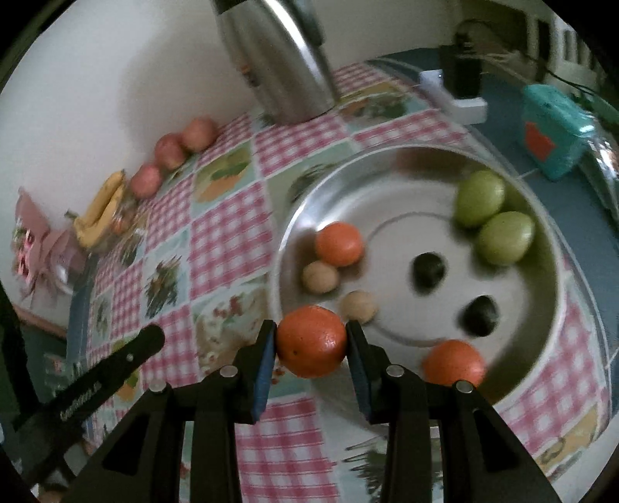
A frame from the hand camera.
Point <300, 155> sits 27.4 centimeters from the camera.
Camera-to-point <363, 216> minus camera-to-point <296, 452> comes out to 5.8 centimeters.
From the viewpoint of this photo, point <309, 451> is 14.6 centimeters away.
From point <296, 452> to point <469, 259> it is 21.0 centimeters.
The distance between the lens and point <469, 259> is 16.0 centimeters.
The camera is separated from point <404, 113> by 24.3 centimeters.
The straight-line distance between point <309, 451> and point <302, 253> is 16.7 centimeters.
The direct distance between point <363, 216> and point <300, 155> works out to 12.9 centimeters.
